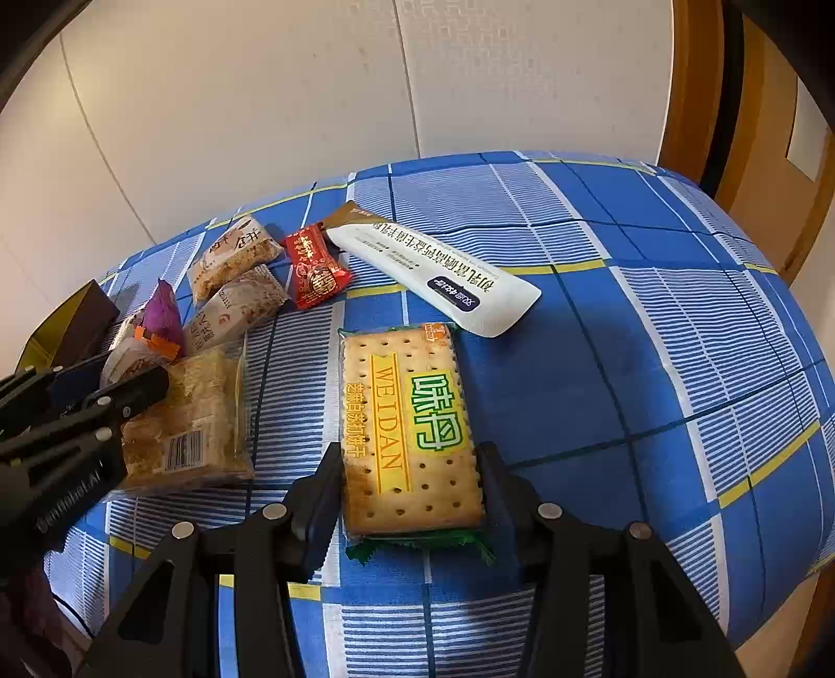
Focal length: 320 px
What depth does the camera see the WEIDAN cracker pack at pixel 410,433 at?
About 112 millimetres from the camera.
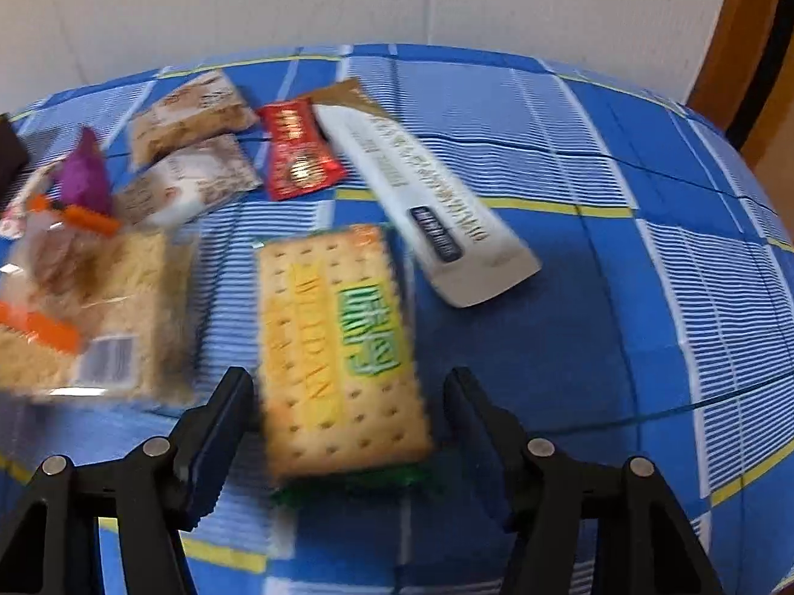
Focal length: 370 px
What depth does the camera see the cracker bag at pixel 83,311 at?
About 110 millimetres from the camera.
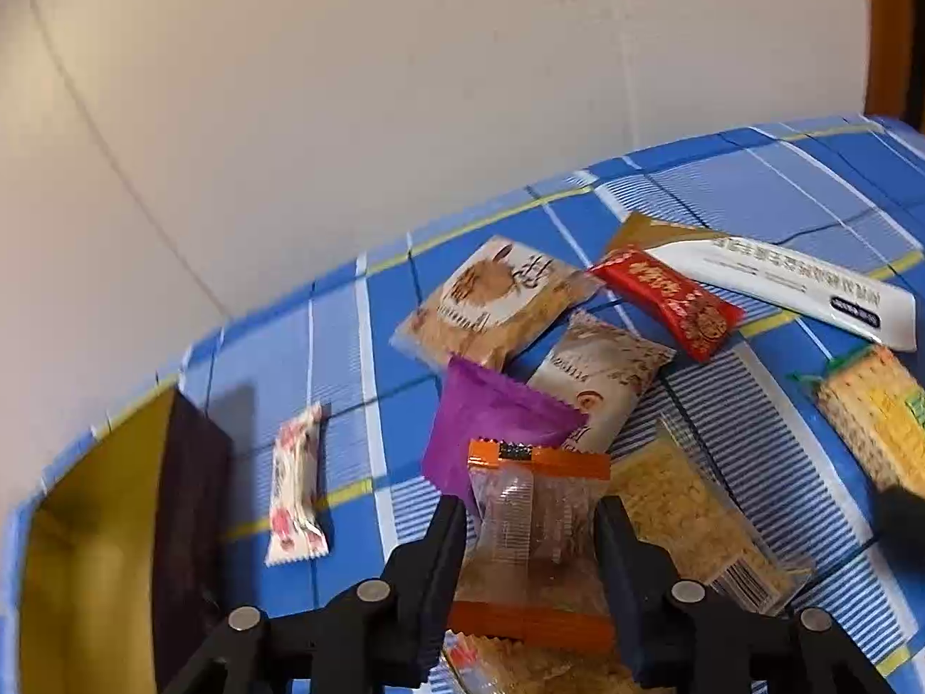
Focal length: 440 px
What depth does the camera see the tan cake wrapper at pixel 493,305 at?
About 201 millimetres from the camera.
